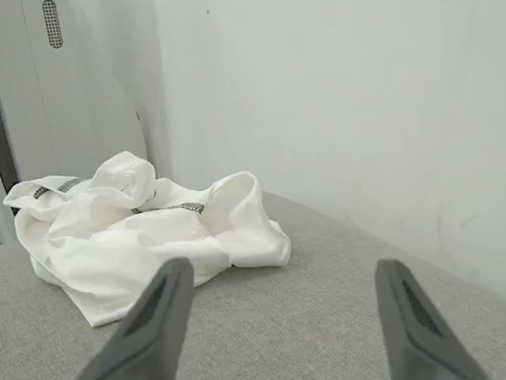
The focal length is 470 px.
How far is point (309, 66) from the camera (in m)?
0.71
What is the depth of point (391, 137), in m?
0.63
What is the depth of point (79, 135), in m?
0.99
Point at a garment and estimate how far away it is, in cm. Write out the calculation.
Pixel: (137, 235)
Edges: (32, 263), (260, 188)
Apparent span = sqrt((260 - 32)**2 + (263 - 188)**2) = 240 px
Physical span ~ 19.8 cm
Distance from the camera = focal length * physical span / apparent span = 470 * 19.8 / 240 = 38.8 cm
